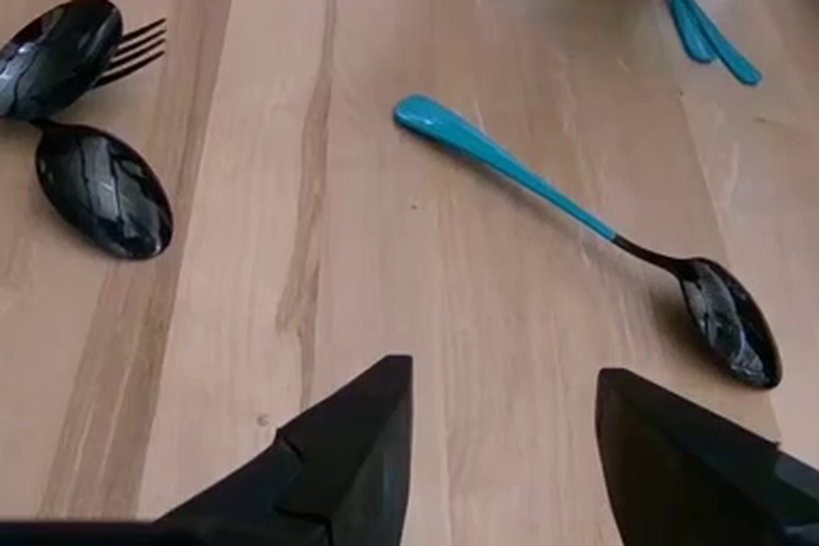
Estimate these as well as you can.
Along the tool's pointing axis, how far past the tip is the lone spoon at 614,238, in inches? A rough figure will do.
7 inches

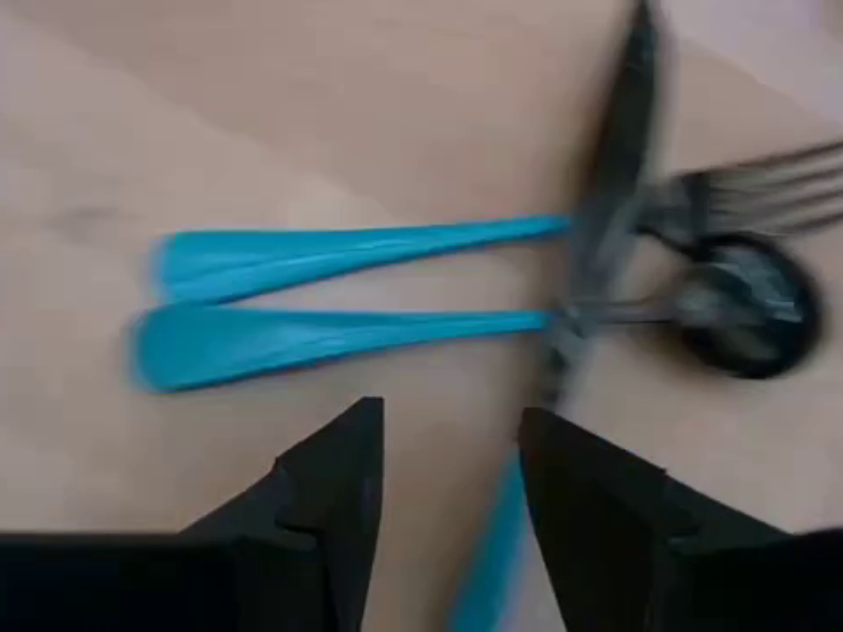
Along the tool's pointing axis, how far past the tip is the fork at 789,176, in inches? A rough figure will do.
3 inches

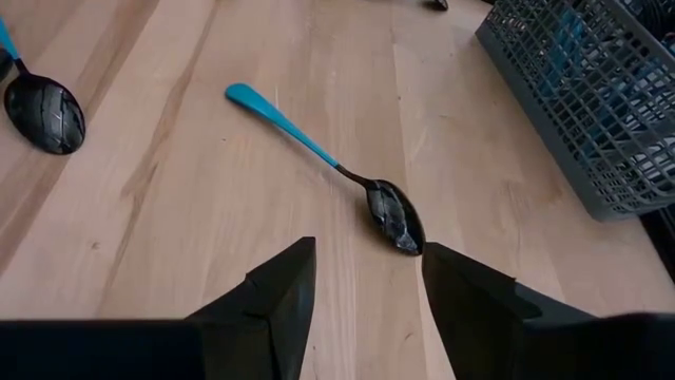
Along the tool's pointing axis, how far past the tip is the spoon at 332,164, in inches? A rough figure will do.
6 inches

